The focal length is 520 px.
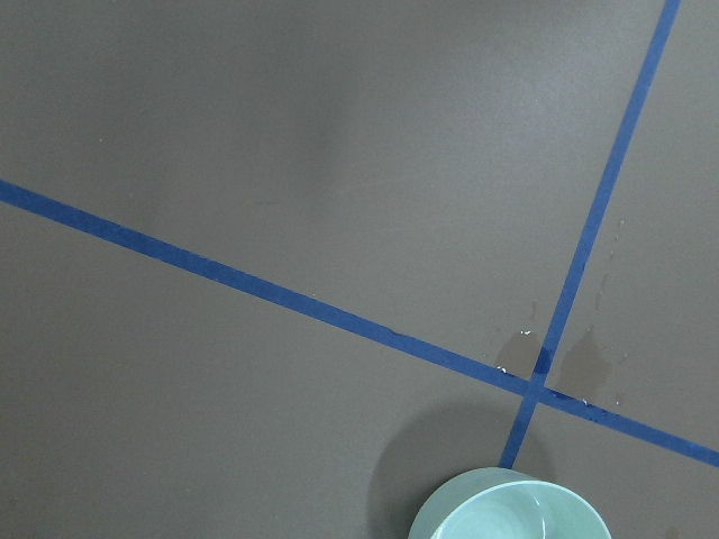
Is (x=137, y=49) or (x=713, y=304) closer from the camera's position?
(x=137, y=49)

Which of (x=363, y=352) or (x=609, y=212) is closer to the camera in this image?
(x=363, y=352)

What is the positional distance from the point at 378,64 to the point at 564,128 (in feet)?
0.395

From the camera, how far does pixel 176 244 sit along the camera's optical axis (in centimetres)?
28.0

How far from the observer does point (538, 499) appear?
311mm

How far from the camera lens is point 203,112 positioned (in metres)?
0.279

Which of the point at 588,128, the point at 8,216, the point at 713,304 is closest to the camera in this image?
the point at 8,216

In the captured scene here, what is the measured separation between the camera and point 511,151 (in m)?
0.312

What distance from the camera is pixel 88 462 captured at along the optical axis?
0.277m

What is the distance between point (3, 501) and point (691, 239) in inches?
16.94

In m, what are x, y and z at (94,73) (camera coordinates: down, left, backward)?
(-0.102, 0.136, -0.268)

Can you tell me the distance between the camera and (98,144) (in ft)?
0.887

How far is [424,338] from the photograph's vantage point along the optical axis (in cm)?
30.8

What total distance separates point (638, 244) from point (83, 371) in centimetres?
33.5

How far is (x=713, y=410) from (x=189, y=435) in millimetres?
336

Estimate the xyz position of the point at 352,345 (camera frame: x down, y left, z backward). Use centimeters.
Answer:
(4.2, 0.4, -30.0)

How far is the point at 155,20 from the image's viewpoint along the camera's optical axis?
0.272 meters

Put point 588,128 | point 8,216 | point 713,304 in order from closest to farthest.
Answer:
point 8,216 → point 588,128 → point 713,304

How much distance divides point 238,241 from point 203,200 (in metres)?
0.029

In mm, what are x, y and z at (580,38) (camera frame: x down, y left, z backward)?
(-142, -134, -316)

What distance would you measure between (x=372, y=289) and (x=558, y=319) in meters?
0.120

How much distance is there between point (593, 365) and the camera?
0.329m

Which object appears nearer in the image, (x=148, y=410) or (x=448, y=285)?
(x=148, y=410)
